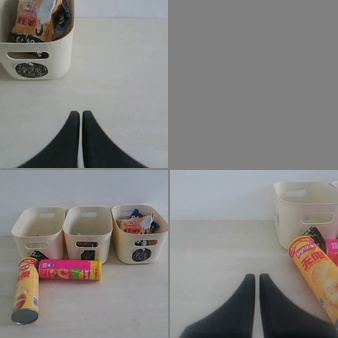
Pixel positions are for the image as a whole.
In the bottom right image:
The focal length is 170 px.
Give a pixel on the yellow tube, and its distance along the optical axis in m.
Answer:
(326, 287), 0.304 m

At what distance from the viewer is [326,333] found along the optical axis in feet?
0.168

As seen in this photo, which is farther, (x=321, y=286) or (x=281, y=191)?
(x=281, y=191)

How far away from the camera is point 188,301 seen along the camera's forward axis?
36.5 centimetres

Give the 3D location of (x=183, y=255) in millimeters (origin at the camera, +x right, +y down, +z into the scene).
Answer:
(-201, 4, 500)

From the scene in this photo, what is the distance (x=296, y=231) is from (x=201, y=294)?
27.7 cm

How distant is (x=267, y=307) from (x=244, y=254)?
1.392 feet

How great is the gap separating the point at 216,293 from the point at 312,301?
20.1cm

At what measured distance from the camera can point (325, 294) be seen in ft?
0.981

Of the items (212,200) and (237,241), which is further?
(212,200)

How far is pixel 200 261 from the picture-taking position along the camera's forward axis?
47.7cm

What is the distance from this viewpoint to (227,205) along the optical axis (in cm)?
66.1

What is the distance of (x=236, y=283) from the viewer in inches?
15.78

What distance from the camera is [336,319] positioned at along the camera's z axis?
269 millimetres

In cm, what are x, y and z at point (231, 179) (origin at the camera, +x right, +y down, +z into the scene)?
(-8.1, -26.3, 60.1)

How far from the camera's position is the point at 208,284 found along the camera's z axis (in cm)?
40.1

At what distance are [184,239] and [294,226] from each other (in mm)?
365
